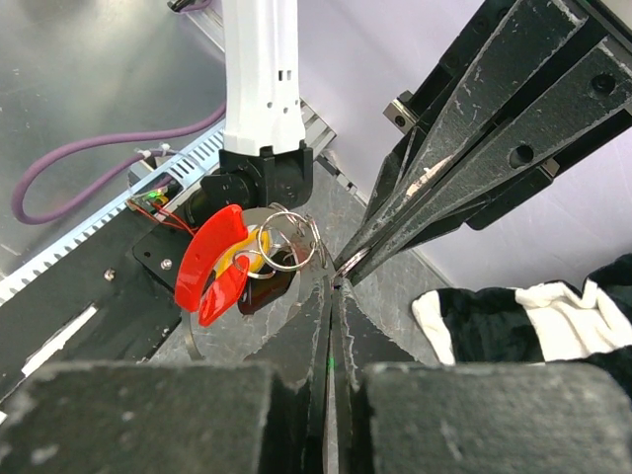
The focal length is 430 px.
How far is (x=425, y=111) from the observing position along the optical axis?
0.202 m

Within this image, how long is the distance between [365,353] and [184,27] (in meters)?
0.656

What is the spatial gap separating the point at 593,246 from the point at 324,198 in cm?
43.7

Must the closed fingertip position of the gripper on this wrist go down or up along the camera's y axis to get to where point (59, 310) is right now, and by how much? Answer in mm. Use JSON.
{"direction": "down", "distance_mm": 44}

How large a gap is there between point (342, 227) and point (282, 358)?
554 mm

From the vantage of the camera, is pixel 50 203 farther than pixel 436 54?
No

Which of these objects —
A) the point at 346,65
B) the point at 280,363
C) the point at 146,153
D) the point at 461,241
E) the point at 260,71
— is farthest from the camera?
the point at 461,241

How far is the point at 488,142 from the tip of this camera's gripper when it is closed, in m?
0.077

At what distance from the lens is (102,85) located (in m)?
0.492

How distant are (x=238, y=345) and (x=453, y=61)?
0.361 m

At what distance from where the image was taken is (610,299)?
1.791 ft

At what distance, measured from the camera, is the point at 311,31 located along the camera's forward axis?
2.103 feet

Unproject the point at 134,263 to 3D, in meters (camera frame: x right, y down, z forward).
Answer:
(-0.174, 0.025, 0.420)

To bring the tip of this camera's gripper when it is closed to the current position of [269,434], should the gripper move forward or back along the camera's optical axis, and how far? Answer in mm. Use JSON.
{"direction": "back", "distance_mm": 113}

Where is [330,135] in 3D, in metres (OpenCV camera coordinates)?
(0.025, -0.169, 0.713)

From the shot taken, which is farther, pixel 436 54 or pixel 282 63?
pixel 436 54

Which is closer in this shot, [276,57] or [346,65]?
[276,57]

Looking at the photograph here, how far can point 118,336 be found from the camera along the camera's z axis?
38.4 cm

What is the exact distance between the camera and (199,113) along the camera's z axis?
0.563 m

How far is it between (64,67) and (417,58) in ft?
1.450

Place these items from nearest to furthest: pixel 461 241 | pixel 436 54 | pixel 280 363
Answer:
pixel 280 363, pixel 436 54, pixel 461 241

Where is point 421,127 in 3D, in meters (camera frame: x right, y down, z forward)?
(0.048, -0.050, 0.192)

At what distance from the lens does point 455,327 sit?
0.642 metres

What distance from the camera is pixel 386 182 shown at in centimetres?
20.6

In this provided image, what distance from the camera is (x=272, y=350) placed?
87 millimetres

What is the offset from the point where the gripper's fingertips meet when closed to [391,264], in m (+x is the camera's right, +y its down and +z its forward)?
(0.113, 0.025, 0.511)
